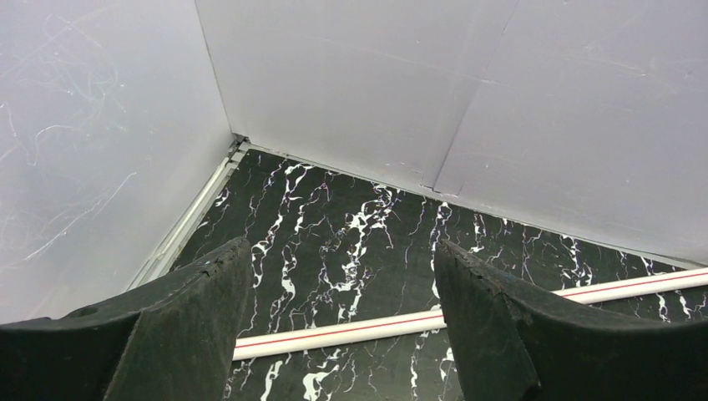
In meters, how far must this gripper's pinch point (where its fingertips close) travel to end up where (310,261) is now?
0.410

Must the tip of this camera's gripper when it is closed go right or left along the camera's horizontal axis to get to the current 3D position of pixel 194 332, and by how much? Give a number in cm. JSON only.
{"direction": "left", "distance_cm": 3.8}

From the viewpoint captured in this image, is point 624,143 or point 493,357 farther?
point 624,143

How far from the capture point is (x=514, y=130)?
1.645 ft

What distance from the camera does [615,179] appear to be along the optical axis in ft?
1.687

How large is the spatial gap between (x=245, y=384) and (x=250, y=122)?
43.2 cm

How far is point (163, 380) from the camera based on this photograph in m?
0.079

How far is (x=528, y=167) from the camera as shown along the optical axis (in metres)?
0.541

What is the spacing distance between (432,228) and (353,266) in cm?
15.1

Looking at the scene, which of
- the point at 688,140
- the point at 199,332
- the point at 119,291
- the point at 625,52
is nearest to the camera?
the point at 199,332

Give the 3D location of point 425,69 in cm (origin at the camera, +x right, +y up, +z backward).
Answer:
(10.3, 17.7, -47.3)

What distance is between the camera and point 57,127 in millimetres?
366

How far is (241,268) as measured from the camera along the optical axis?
13.8cm

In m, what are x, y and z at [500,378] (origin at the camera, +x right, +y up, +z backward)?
(0.037, -0.042, -0.087)

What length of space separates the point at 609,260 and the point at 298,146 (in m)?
0.559

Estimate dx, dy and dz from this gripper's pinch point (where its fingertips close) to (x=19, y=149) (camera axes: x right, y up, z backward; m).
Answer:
(-0.309, 0.069, -0.189)

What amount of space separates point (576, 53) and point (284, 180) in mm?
456

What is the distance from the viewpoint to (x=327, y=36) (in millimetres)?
479

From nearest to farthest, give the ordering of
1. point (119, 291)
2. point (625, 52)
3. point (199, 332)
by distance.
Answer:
point (199, 332), point (625, 52), point (119, 291)

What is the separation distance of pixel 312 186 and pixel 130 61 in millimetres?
319

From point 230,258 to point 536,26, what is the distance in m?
0.426

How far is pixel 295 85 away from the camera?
56.0 cm

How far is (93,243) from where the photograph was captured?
1.498 feet

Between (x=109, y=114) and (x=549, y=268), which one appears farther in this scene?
(x=549, y=268)

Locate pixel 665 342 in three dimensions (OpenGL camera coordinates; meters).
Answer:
(0.039, -0.017, -0.044)

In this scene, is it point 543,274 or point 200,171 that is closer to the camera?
point 543,274

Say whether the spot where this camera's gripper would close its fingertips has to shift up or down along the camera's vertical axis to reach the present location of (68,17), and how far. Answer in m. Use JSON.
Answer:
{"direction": "up", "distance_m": 0.197}
